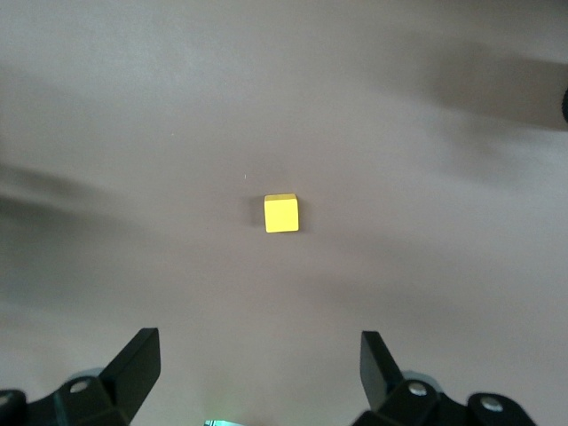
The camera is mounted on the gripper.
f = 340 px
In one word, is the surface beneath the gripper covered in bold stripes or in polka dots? Neither.
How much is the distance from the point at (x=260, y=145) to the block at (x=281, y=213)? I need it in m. approx. 0.114 m
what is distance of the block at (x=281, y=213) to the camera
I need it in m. approx. 0.519 m
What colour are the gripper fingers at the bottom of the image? The gripper fingers are black.
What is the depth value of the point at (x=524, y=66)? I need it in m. approx. 0.516 m
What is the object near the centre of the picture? It is a small cube-shaped block.
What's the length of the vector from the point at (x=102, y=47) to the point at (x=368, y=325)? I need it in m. approx. 0.625 m
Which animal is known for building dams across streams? The beaver is known for building dams across streams.
